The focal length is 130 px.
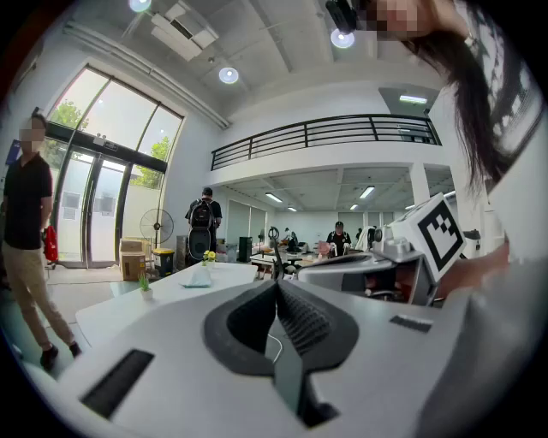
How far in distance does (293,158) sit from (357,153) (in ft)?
4.210

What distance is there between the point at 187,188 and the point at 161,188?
2.388ft

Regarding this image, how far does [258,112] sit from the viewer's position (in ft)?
10.864

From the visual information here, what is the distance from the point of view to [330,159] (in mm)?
2243

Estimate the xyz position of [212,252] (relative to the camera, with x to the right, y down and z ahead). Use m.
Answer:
(-0.525, 0.305, 1.022)

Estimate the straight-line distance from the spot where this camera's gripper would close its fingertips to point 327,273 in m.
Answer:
0.049

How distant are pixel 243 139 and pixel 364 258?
4.160m

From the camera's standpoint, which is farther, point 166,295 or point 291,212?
point 291,212

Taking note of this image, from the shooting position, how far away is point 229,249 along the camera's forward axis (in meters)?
4.096

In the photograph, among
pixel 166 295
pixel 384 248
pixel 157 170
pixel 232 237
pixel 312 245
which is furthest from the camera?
pixel 312 245

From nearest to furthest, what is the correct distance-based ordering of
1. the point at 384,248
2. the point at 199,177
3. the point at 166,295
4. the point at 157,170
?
the point at 384,248, the point at 166,295, the point at 157,170, the point at 199,177

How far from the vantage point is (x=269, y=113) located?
10.340ft

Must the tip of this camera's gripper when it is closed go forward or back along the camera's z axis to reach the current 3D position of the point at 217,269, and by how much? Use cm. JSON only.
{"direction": "forward", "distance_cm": 91.1}

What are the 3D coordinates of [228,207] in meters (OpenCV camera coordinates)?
(-1.730, -0.370, 4.684)

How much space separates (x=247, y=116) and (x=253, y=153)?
5.263ft

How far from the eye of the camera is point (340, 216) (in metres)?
5.755

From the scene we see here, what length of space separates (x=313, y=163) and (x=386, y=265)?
263.5 centimetres

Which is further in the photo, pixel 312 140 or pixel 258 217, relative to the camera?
pixel 258 217

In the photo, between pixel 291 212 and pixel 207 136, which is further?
pixel 291 212

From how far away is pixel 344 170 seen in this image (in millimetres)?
2874

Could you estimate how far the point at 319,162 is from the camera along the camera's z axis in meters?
2.338

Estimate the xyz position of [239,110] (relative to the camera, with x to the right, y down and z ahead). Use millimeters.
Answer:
(-1185, -3637, 3572)

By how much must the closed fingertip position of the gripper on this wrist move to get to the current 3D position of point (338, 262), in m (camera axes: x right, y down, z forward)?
(0.081, 0.009, 0.052)

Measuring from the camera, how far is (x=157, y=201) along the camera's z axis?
2659 millimetres

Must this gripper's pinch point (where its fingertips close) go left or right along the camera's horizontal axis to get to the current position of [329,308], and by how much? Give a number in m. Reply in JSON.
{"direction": "right", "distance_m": 0.020}

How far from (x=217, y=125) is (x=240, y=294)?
5580 millimetres

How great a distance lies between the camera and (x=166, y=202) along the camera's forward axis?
8.778ft
